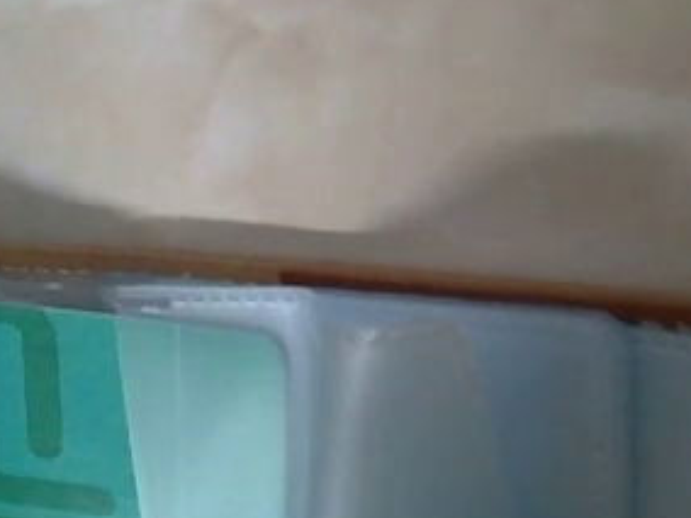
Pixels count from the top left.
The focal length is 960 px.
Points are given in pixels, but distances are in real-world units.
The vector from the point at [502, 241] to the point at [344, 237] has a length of 0.7 inches.
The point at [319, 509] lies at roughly 4.0 inches from the camera.
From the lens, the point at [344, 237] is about 4.0 inches away.
